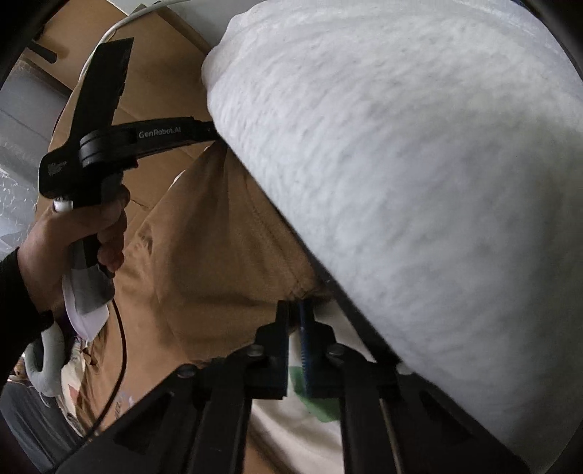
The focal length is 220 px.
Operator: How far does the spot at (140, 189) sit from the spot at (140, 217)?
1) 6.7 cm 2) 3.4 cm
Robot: 1)
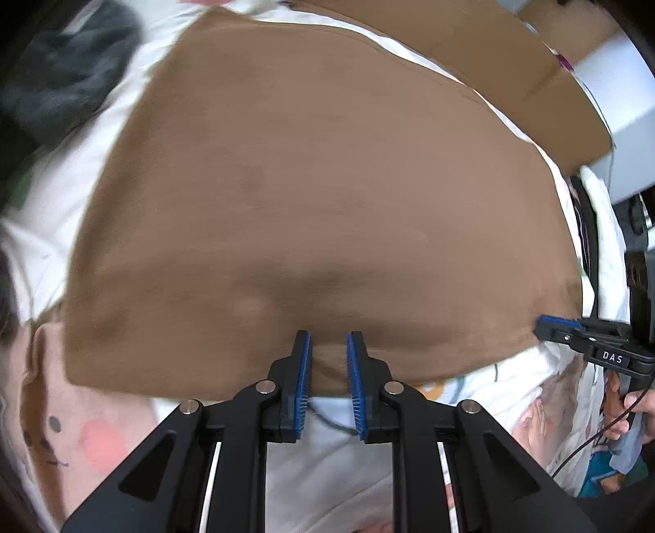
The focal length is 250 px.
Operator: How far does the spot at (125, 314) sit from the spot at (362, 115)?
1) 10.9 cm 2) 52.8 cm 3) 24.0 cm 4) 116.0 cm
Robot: 3)
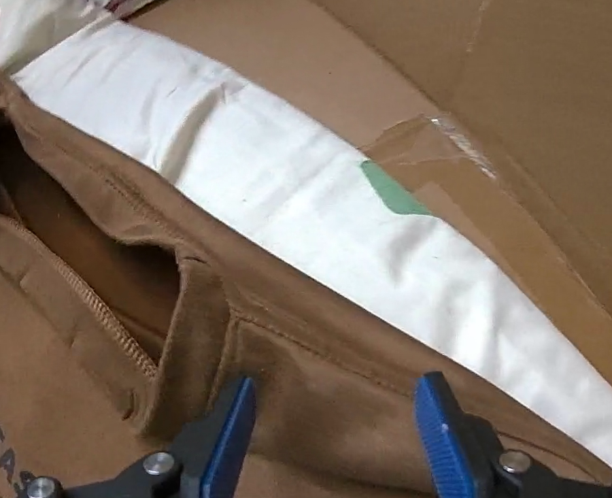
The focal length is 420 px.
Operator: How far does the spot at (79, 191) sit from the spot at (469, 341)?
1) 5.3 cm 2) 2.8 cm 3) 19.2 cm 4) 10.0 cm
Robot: 3)
